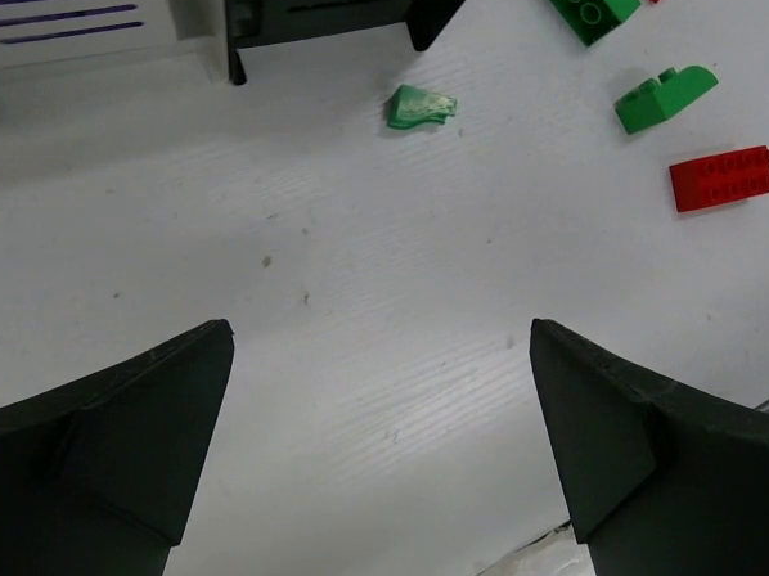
Question: If the white container located at (49,10) were pushed sideways toward the image's middle, would it go right or left?
Answer: right

Question: Would panning the wrist camera slightly right bring the lego located at (737,175) nearer the image centre?
Answer: yes

Question: If a grasp were aimed at the exact centre of this view, on which side of the lego located at (737,175) would the gripper close, left or right?
Answer: left

Question: If the photo were rotated a quarter turn counterclockwise, would the white container located at (49,10) end up nearer the top or bottom?
Answer: bottom

